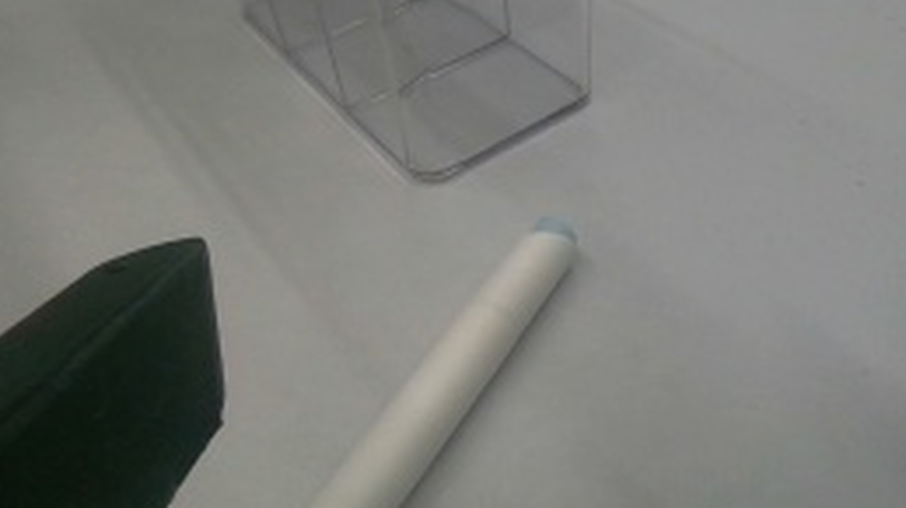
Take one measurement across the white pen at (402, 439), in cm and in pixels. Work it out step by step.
True size ≈ 1.2 cm
Edge pixels: (379, 421), (431, 462)
Apparent size = √((431 - 379)² + (462 - 421)²) = 66 px
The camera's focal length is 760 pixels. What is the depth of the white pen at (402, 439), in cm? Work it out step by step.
Depth = focal length · true size / apparent size = 760 · 1.2 / 66 = 13.8 cm
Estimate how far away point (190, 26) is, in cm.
26.7
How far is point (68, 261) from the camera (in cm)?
18.7
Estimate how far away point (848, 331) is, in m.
0.157
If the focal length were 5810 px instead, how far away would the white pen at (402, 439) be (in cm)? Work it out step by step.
Depth = focal length · true size / apparent size = 5810 · 1.2 / 66 = 105.6 cm
